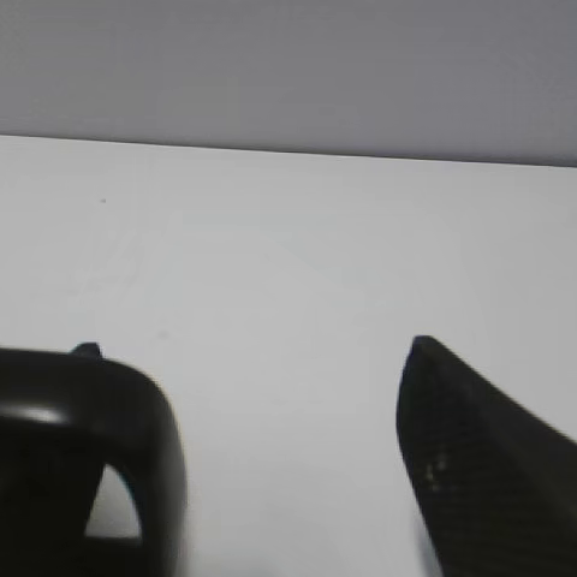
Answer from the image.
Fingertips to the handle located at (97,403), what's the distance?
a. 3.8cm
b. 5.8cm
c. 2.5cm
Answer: b. 5.8cm
